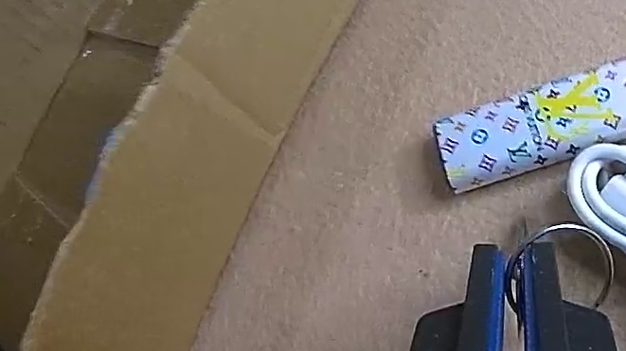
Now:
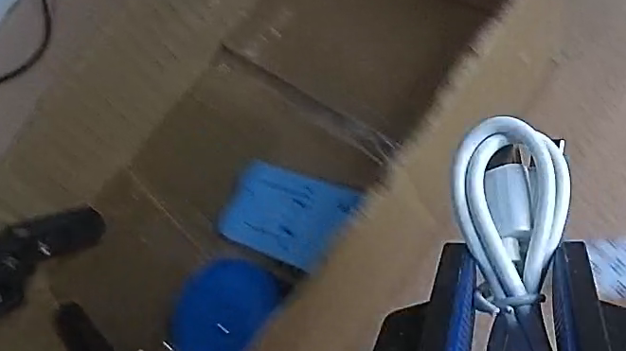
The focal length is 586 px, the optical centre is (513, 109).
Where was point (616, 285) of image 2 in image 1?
[480, 160]
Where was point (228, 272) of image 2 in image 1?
hidden
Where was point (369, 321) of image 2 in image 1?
[218, 263]
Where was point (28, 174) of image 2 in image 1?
out of view
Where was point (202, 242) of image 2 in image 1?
[74, 225]
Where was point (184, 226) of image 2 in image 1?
[59, 214]
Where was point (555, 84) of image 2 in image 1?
out of view
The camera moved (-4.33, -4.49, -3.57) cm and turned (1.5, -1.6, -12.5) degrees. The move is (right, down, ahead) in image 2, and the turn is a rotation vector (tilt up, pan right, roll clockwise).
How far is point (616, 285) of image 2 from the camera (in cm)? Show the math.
In image 1: (480, 160)
Lens distortion: too large to triangulate
Depth by eye ≈ 19.4 cm
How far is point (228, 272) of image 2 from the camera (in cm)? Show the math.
In image 1: hidden, so can't triangulate
Depth by eye ≈ 19.7 cm
